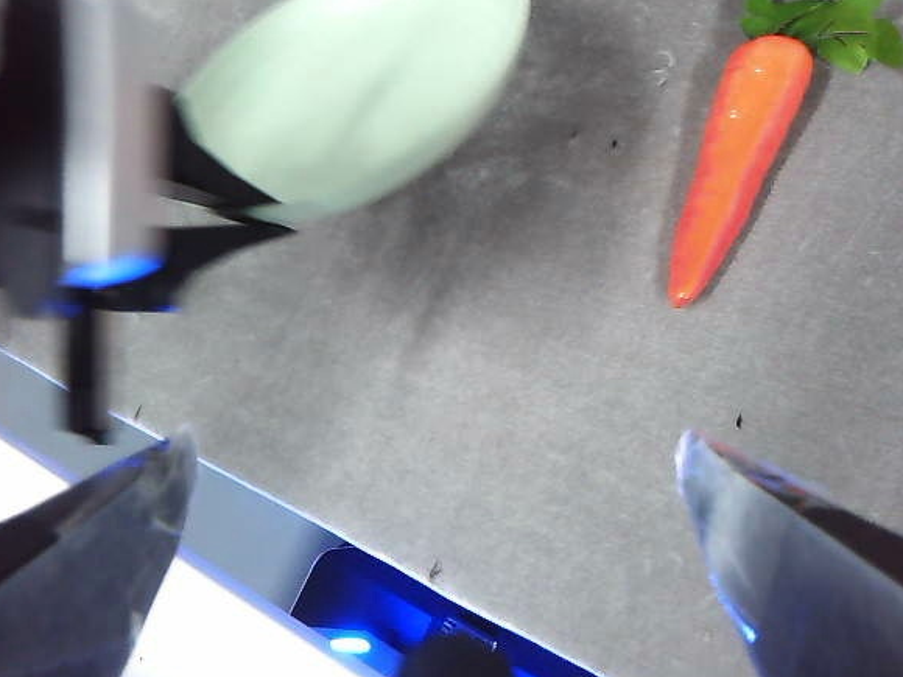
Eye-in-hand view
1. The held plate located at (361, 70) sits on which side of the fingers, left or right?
To bring the tool in line with the held plate located at (361, 70), nudge it left.
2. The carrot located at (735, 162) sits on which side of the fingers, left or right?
To bring the tool in line with the carrot located at (735, 162), nudge it right.
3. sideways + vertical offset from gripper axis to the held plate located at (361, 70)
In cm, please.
Aligning the claw with the held plate located at (361, 70) in the gripper's frame takes 4.2 cm to the left and 5.9 cm up.
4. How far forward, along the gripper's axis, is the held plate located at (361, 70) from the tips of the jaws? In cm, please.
Only counting the approach direction, the held plate located at (361, 70) is forward of the fingertip plane by 27.6 cm.
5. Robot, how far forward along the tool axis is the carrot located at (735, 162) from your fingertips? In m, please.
The fingertips would draw level with the carrot located at (735, 162) after a forward move of 0.224 m.
